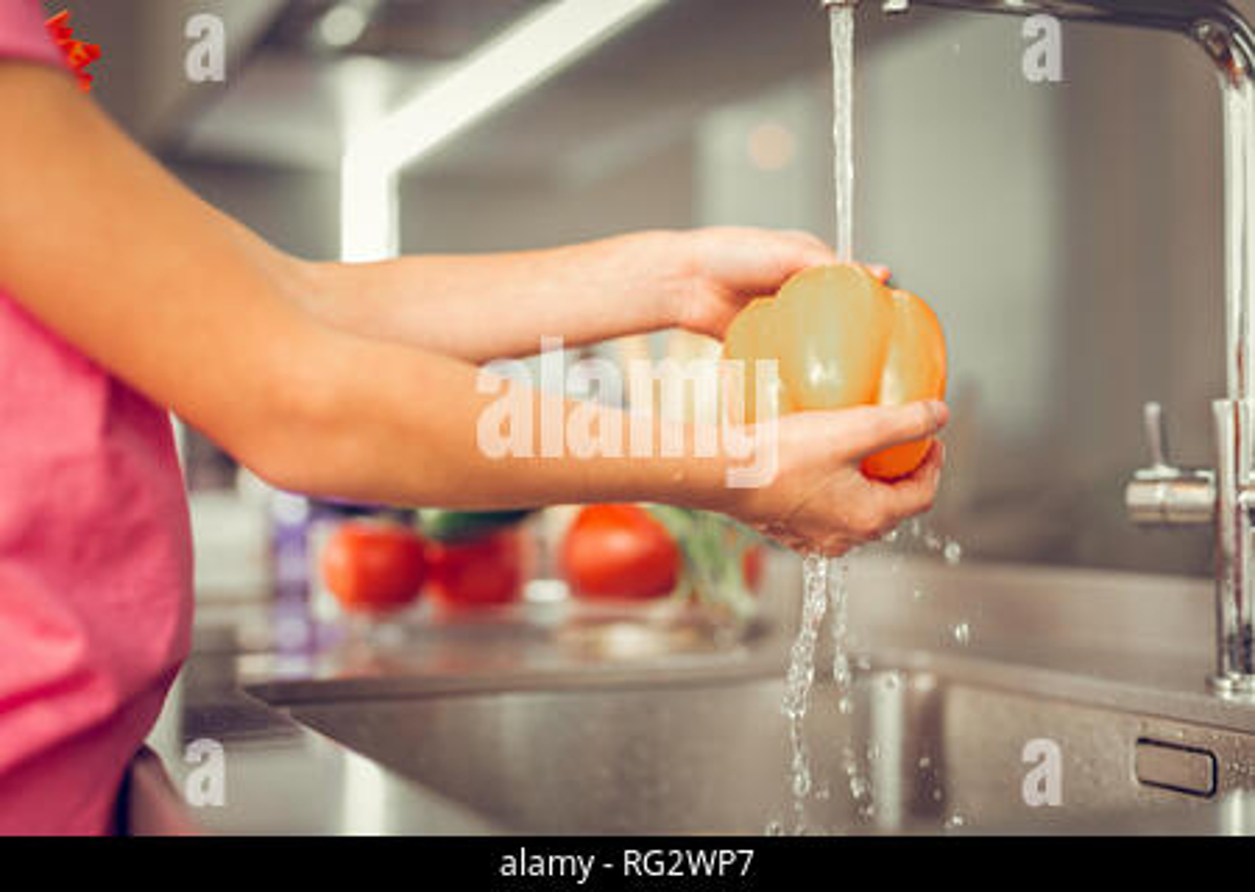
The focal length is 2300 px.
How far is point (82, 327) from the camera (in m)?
0.72
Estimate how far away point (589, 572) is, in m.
1.44
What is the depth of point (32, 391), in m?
0.75
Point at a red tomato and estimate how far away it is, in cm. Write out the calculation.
Position in the image: (620, 553)
Edge pixels: (564, 542), (679, 567)
Apparent size = √((679 - 564)² + (567 - 542)²) = 118 px
True size ≈ 7.3 cm
Depth = focal length × true size / apparent size = 2300 × 7.3 / 118 = 142.3 cm
